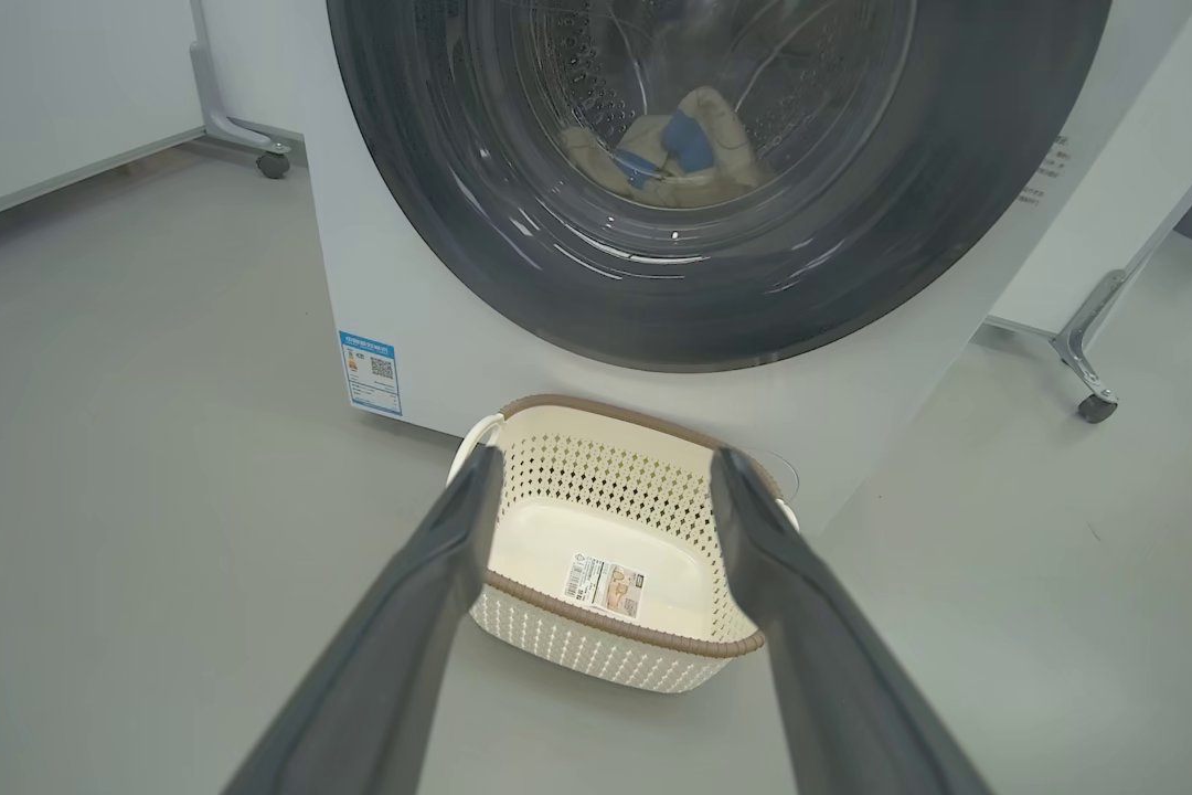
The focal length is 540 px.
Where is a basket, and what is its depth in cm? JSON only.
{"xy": [593, 622], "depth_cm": 37.4}
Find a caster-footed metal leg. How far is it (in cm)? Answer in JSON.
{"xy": [1070, 343], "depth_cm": 104.3}
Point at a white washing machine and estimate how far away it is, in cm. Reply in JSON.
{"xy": [667, 266], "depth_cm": 43.1}
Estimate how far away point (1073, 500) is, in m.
0.789
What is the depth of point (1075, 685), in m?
0.553
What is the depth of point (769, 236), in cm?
41.4
